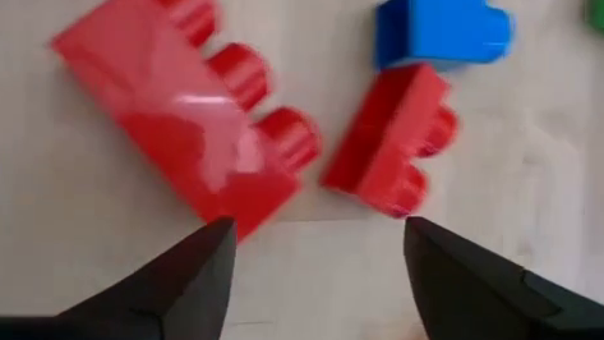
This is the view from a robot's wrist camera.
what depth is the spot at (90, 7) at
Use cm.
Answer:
16.0 centimeters
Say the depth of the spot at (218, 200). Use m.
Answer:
0.150 meters
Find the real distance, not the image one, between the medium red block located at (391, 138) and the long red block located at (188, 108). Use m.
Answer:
0.082 meters
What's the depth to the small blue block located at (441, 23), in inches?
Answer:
6.9 inches
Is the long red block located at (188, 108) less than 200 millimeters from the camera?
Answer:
yes
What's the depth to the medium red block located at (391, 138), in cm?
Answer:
17.1 centimeters
